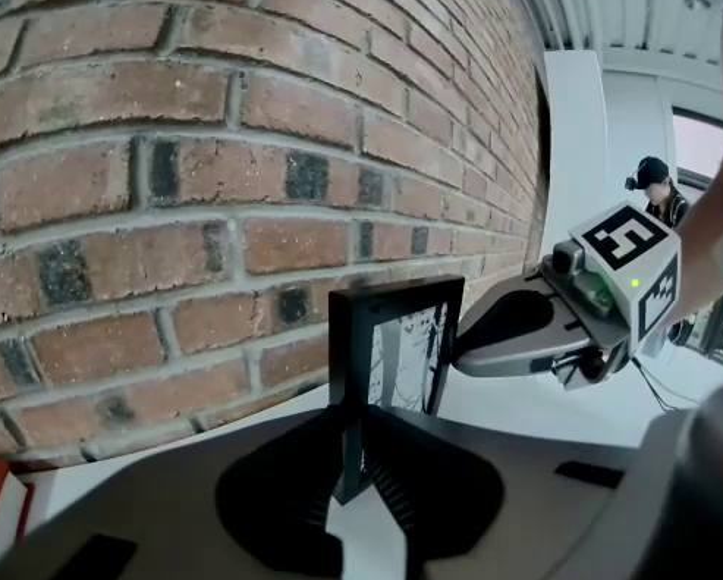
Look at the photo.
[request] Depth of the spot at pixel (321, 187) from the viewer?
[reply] 7.5 inches
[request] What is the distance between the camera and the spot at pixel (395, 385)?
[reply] 4.9 inches
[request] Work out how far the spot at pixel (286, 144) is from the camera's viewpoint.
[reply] 6.2 inches
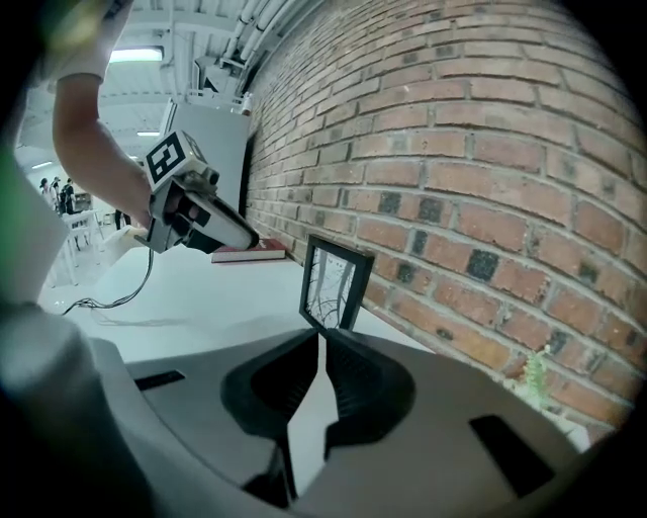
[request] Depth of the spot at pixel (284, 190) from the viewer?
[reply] 22.4 inches
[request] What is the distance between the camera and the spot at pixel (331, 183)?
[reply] 14.9 inches
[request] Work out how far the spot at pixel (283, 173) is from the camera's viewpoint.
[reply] 22.3 inches
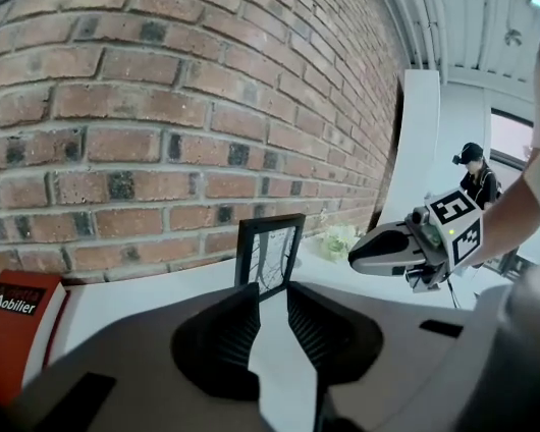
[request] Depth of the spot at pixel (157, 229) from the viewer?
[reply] 8.9 inches
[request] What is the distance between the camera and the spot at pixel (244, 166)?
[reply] 11.3 inches
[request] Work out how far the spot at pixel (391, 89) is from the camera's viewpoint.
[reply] 26.2 inches
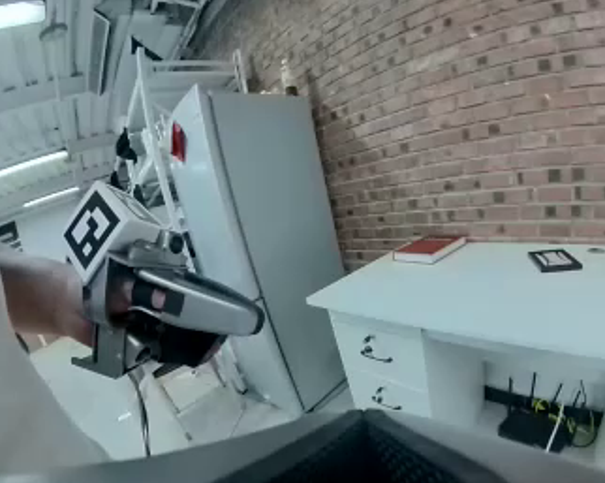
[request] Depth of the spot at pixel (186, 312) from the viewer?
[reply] 8.7 inches
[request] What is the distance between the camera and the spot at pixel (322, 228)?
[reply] 54.5 inches
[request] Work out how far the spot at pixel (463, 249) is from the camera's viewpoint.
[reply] 35.7 inches
